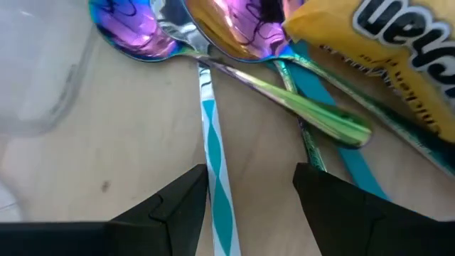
does the striped straw at pixel x=212, y=145 fall within 55 mm of gripper tips
A: No
B: Yes
B

